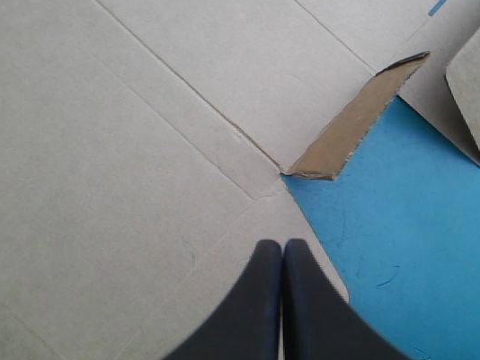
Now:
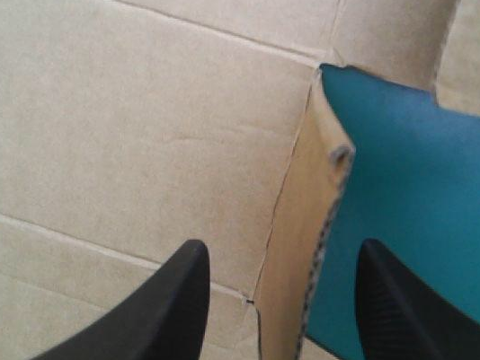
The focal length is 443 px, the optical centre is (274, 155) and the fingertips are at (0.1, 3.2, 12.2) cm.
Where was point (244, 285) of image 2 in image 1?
[285, 163]
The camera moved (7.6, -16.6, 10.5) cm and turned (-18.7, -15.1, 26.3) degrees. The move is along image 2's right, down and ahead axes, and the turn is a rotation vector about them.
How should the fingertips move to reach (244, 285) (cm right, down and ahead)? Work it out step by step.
Same point in image 1: (285, 163)
Lens distortion: small
Without the rotation = (285, 163) rotated by (18.7, 15.1, -26.3) degrees = (373, -19)
Shift in y = -19 - 285 = -304 px
Pixels from centre = -19 - 155 = -174 px
Depth = (focal length · move down - pixels from centre · move ahead) / shift = (443 · (-16.6) - (-174) · 10.5) / (-304) = (-7353.8 - (-1827)) / (-304) = -5526.8 / (-304) = 18.2 cm
Right of the camera = (x - centre x) · depth / focal length = (244 - 274) · 18.2 / 443 = -1.2 cm
Down from the camera = (y - centre y) · depth / focal length = (285 - 155) · 18.2 / 443 = 5.3 cm
Offset = (right, down, depth) - fingertips = (-1.2, 5.3, 18.2) - (0.1, 3.2, 12.2) = (-1.3, 2.1, 6.0) cm
Is that point where the fingertips would close? no
